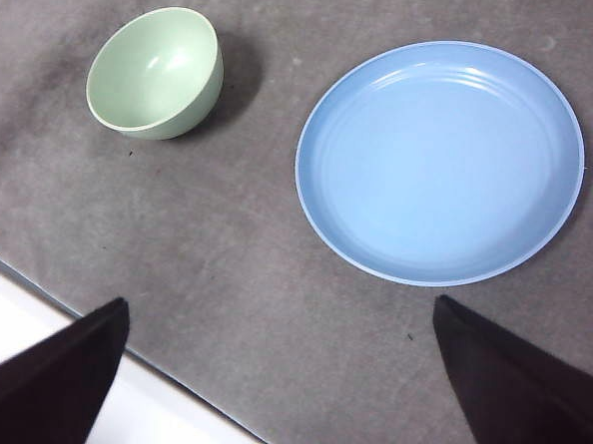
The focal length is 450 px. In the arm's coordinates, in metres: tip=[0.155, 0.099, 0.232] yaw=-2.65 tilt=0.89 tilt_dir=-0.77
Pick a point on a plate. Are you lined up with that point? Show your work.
Plate: at (439, 162)
Spot straight below the gripper: (391, 382)
Gap right in the image ≈ 0.053 m
Gap up in the image ≈ 0.158 m
Image right, in the arm's axes = (cos(yaw), sin(yaw)) = (cos(-2.65), sin(-2.65)) = (-0.882, -0.472)
Image up, in the arm's axes = (-sin(yaw), cos(yaw)) = (0.472, -0.882)
Move = gap right × image right + gap up × image up = 0.053 × (-0.882, -0.472) + 0.158 × (0.472, -0.882) = (0.028, -0.164) m
New position = tip + move = (0.155, 0.099) + (0.028, -0.164) = (0.183, -0.065) m
Length of the move = √(0.028² + (-0.164)²) = 0.166 m
Lined up (within 0.02 m)? 0.166 ≥ 0.02, so no
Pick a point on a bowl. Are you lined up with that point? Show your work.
Bowl: at (155, 70)
Spot straight below the gripper: (391, 382)
Gap right in the image ≈ -0.207 m
Gap up in the image ≈ 0.302 m
Image right, in the arm's axes = (cos(yaw), sin(yaw)) = (cos(-2.65), sin(-2.65)) = (-0.882, -0.472)
Image up, in the arm's axes = (-sin(yaw), cos(yaw)) = (0.472, -0.882)
Move = gap right × image right + gap up × image up = -0.207 × (-0.882, -0.472) + 0.302 × (0.472, -0.882) = (0.325, -0.169) m
New position = tip + move = (0.155, 0.099) + (0.325, -0.169) = (0.480, -0.070) m
Length of the move = √(0.325² + (-0.169)²) = 0.366 m
Lined up (within 0.02 m)? 0.366 ≥ 0.02, so no
